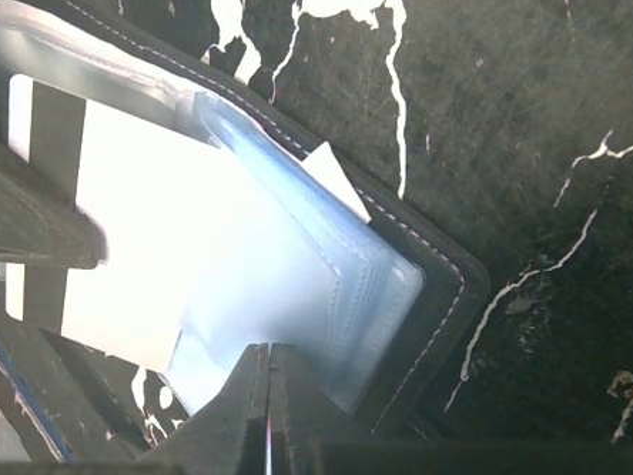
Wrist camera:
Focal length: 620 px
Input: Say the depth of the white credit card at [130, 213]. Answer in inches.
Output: Approx. 6.2 inches.
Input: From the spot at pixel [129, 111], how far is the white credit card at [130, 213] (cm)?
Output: Approx. 2.5 centimeters.
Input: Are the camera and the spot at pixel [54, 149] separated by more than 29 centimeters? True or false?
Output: False.
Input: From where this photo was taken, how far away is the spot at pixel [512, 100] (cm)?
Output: Approx. 10.4 centimeters.
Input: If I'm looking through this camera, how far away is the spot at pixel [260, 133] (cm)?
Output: Approx. 13.9 centimeters.
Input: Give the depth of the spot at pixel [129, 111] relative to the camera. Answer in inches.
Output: Approx. 5.9 inches.
